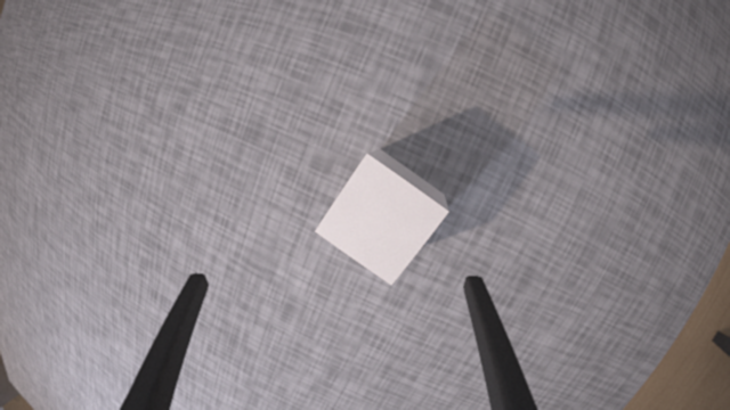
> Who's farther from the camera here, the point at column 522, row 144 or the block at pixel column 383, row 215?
point at column 522, row 144
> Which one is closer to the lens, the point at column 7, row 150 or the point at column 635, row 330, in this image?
point at column 635, row 330
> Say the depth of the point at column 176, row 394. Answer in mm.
336
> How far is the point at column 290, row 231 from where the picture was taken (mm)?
267
